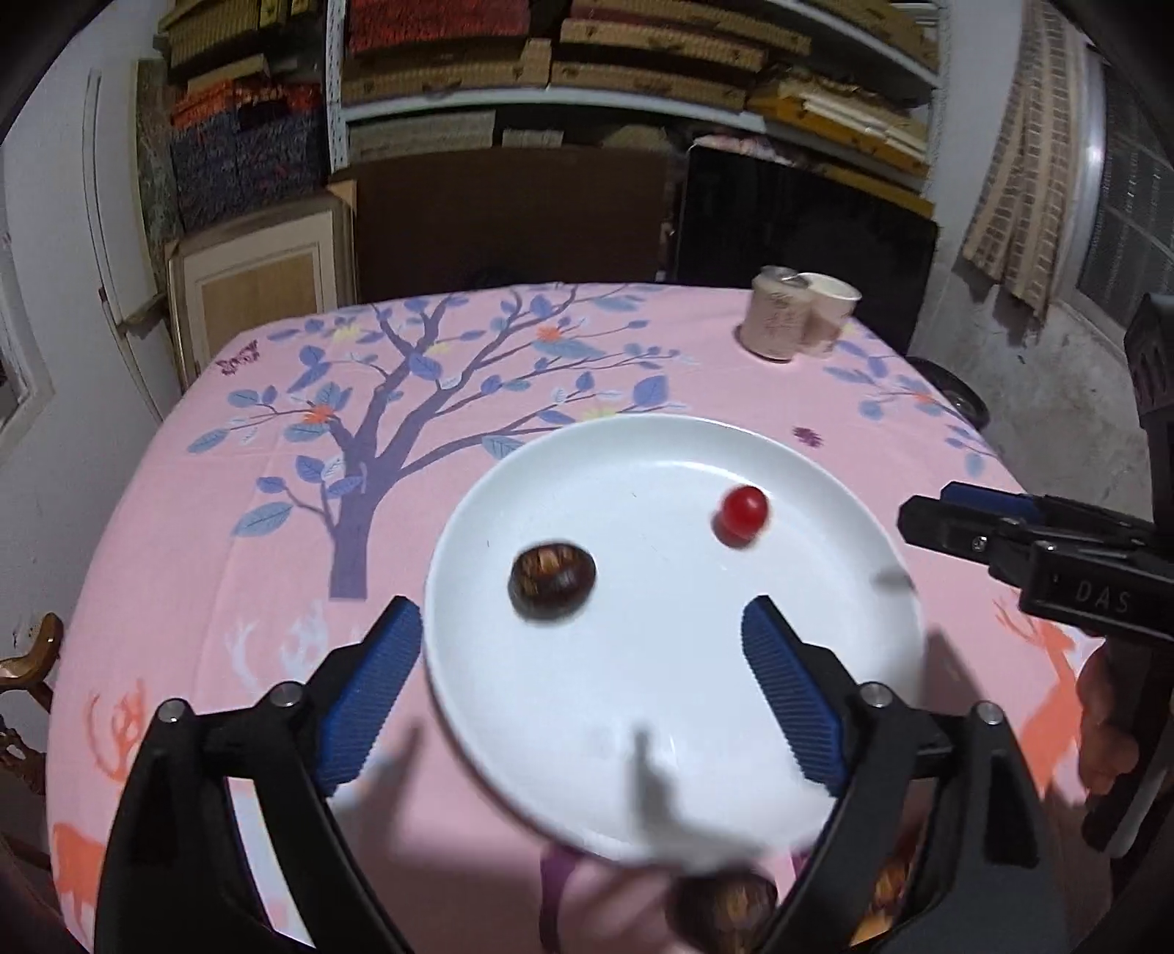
**Question:** For the dark fruit at <552, 577>, is its width over 2 centimeters? Write 1 for yes and 0 for no.
**Answer:** 1

**Question:** Say the depth of the white plate at <621, 723>.
**Answer:** approx. 18.0 centimeters

